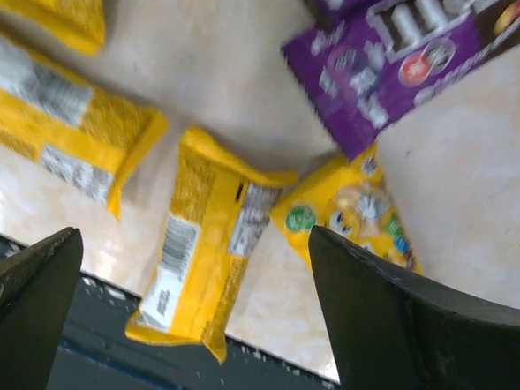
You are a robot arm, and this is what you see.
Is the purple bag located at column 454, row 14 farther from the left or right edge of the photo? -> left
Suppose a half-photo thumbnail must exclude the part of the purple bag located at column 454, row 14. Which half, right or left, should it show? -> left
